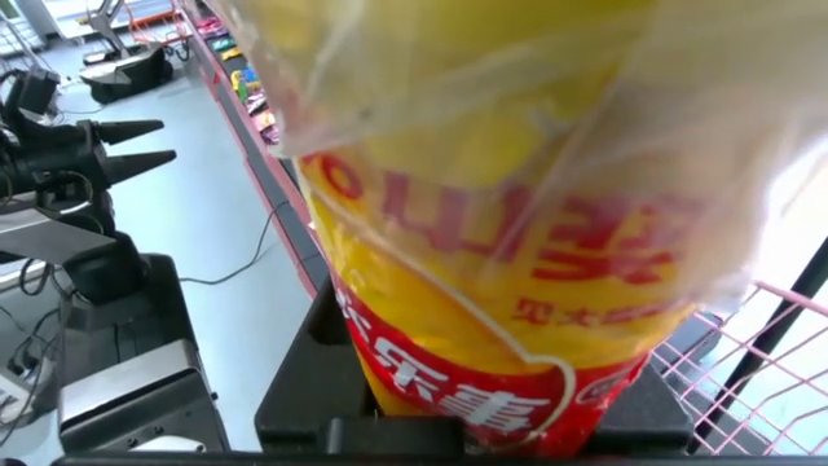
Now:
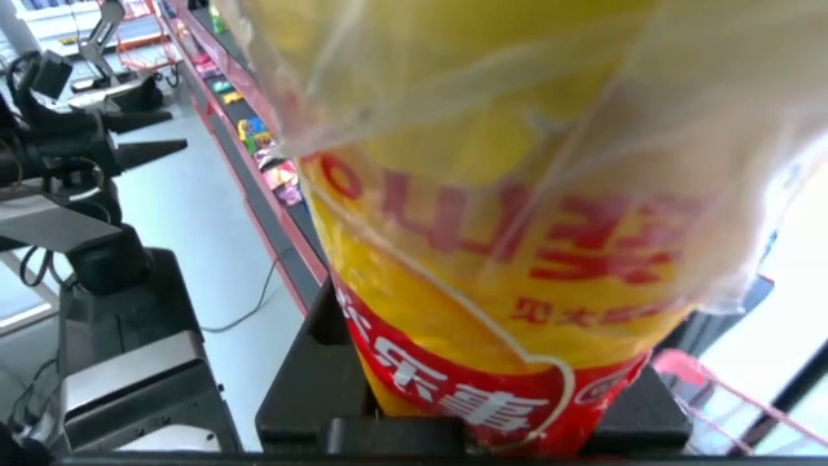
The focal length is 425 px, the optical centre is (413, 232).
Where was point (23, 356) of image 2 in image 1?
[26, 307]
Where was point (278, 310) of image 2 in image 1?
[273, 263]
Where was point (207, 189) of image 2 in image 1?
[210, 154]
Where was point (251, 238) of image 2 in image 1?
[250, 198]
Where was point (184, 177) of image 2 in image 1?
[188, 144]
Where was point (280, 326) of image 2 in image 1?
[273, 280]
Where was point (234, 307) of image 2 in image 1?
[230, 262]
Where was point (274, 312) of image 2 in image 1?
[270, 266]
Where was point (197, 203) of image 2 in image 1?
[199, 167]
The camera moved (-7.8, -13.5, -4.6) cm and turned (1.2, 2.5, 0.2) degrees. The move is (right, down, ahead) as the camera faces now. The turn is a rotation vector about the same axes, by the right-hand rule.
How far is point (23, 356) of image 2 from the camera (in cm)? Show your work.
Match in image 1: (26, 307)
Lens distortion: small
Without the rotation = (26, 307) rotated by (-1.2, -2.5, -0.2) degrees = (-11, 321)
Parallax in y = 321 - 356 = -35 px
Pixels from centre = 321 - 232 = 89 px
Depth = (focal length · move down - pixels from centre · move ahead) / parallax = (425 · (-13.5) - 89 · (-4.6)) / (-35) = (-5737.5 - (-409.4)) / (-35) = -5328.1 / (-35) = 152.2 cm
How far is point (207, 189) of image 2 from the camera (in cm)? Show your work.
Match in image 1: (210, 154)
Lens distortion: small
Without the rotation = (210, 154) rotated by (-1.2, -2.5, -0.2) degrees = (187, 162)
Parallax in y = 162 - 189 = -27 px
Pixels from centre = 162 - 232 = -70 px
Depth = (focal length · move down - pixels from centre · move ahead) / parallax = (425 · (-13.5) - (-70) · (-4.6)) / (-27) = (-5737.5 - 322) / (-27) = -6059.5 / (-27) = 224.4 cm
